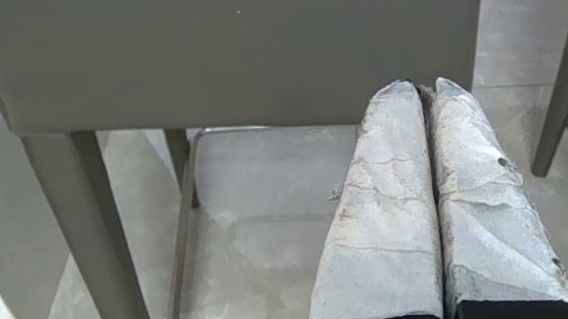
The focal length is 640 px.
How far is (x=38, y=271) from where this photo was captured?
105.1 cm

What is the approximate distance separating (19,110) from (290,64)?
220mm

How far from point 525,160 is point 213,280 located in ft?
2.12

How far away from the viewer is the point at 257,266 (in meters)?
1.10

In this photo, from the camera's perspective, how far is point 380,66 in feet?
1.58

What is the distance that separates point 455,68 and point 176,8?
21.2 centimetres

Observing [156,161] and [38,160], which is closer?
[38,160]

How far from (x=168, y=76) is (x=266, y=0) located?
0.10 metres

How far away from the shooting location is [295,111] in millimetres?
517

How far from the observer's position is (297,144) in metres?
1.32

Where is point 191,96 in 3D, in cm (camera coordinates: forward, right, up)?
(51.1, -7.0, 5.0)

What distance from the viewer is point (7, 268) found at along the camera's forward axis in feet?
3.15

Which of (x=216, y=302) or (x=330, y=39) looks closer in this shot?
(x=330, y=39)

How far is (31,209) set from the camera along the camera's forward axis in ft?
3.40

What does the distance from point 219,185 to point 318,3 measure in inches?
32.70

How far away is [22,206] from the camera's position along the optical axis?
100.2 centimetres

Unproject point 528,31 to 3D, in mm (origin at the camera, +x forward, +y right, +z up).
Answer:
(1546, 625, 327)

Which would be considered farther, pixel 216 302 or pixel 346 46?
pixel 216 302

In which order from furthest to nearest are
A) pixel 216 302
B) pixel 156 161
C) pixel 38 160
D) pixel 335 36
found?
pixel 156 161 > pixel 216 302 > pixel 38 160 > pixel 335 36

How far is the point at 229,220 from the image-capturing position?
1.19 m

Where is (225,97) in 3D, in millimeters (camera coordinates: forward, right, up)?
(511, -44, 50)

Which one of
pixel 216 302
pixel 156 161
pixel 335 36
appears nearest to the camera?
pixel 335 36

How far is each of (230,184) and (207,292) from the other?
0.24 m
